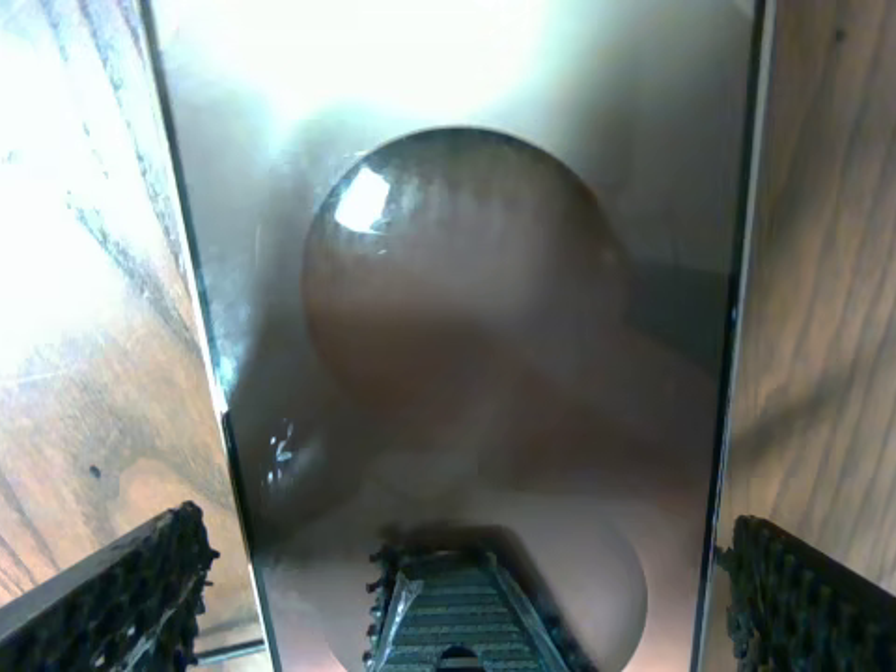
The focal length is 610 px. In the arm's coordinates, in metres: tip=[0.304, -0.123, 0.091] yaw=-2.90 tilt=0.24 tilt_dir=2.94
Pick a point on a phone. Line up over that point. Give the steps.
Phone: at (460, 280)
Going straight down, the gripper lands at: (476, 551)
Error right in the image ~ 0.016 m, after correcting for the viewing angle (in raw pixels, the point is left of the landing spot)
Error up in the image ~ -0.004 m
Image right, in the arm's axes = (cos(yaw), sin(yaw)) = (cos(-2.90), sin(-2.90)) = (-0.971, -0.239)
Image up, in the arm's axes = (-sin(yaw), cos(yaw)) = (0.239, -0.971)
Move = error right * image right + error up * image up = 0.016 * (-0.971, -0.239) + (-0.004) * (0.239, -0.971) = (-0.016, 0.000) m
New position = tip + move = (0.304, -0.123) + (-0.016, 0.000) = (0.288, -0.123) m
Length of the move = sqrt((-0.016)**2 + 0.000**2) = 0.016 m
Lined up before moving (within 0.02 m)? 0.016 < 0.02, so yes
